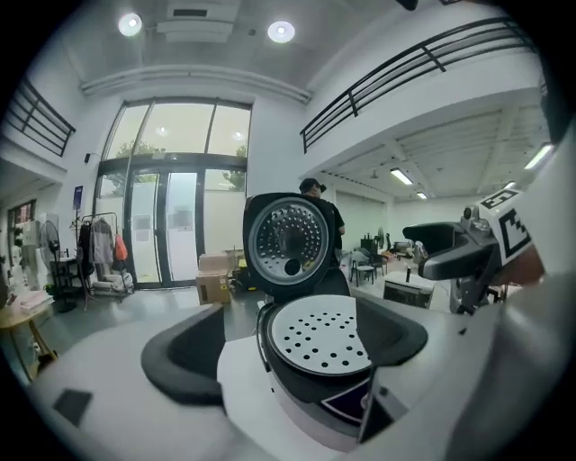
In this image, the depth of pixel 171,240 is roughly 7.0 ft.
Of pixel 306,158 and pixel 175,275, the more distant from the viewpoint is pixel 306,158.
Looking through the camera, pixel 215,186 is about 8.3 ft away.
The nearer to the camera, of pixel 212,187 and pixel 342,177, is pixel 212,187.
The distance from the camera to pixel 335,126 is 7.1 ft.
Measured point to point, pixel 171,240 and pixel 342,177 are 14.8 ft apart.
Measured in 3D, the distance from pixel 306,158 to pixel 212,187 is 7.0 ft.
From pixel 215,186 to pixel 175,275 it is 6.6 ft.
